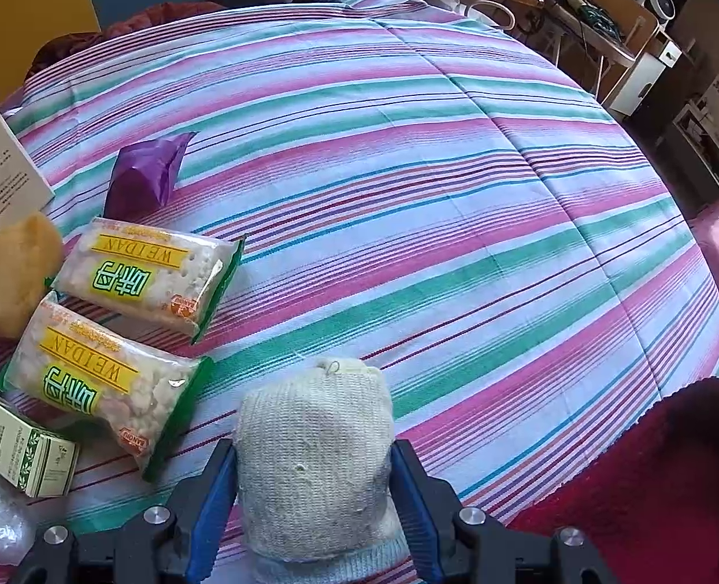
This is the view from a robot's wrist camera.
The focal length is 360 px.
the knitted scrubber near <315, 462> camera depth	3.6 in.
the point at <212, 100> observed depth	9.3 in.
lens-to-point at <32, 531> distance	3.6 in.
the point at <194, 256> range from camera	6.1 in.
